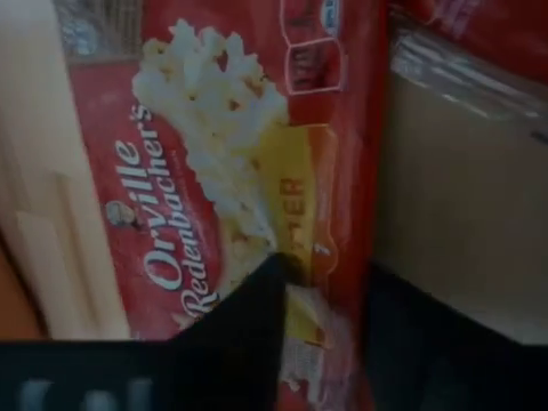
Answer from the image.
### Who's farther from the camera here, point column 507, row 241 or point column 90, row 195?
Point column 90, row 195.

### What's the z-distance of point column 337, row 349 from the camera? Round it.
10 cm.

### Determine whether point column 345, row 37 is positioned farther from the camera than point column 246, row 270.
No.

### How far does point column 321, row 368 lie from the point of view of this shot? Round it.
10 cm.

### What distance separates point column 345, row 37 from point column 317, row 87? Round it.
1 cm.

### Work out how far point column 321, row 368 is from point column 337, row 349. Round it.
1 cm.

### Report the point-to-point distance between point column 507, row 241 and point column 246, row 270. Round it.
7 cm.

